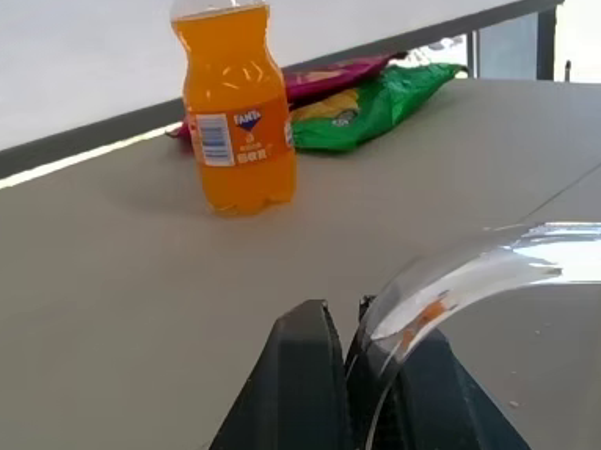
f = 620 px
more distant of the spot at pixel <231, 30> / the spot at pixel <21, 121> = spot at pixel <21, 121>
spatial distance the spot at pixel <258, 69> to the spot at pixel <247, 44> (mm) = 16
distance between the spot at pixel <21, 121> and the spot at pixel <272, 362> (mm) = 692
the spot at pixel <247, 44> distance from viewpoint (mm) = 376
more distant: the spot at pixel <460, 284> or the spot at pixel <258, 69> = spot at pixel <258, 69>
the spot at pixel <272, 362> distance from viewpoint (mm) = 74
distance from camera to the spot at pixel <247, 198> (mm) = 403
